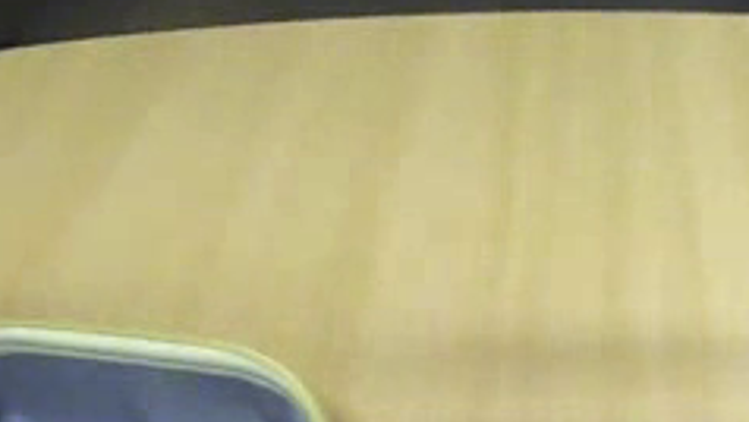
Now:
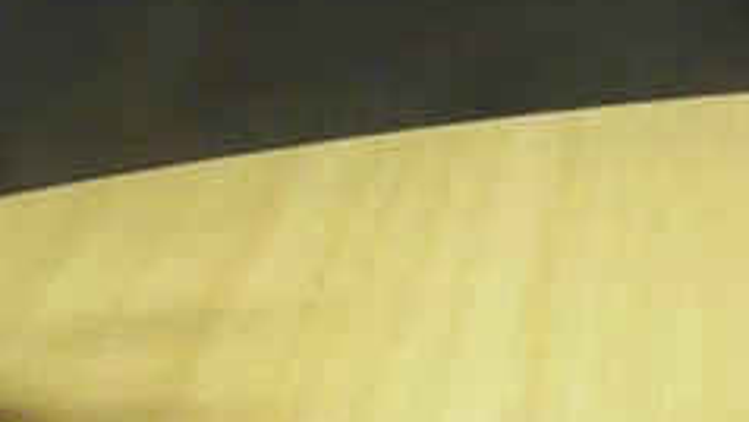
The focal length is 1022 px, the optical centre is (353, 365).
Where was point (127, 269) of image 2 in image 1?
[228, 140]
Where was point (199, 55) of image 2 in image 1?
out of view
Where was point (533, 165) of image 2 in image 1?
[706, 65]
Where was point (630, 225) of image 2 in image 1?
out of view
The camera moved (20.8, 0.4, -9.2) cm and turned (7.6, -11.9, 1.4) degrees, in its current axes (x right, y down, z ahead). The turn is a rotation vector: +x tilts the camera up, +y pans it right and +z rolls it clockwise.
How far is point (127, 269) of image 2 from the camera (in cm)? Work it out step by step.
In image 1: (228, 140)
Lens distortion: too large to triangulate
Depth ≈ 70.8 cm
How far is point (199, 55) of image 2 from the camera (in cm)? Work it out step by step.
In image 1: out of view, so can't triangulate
Depth ≈ 63.5 cm
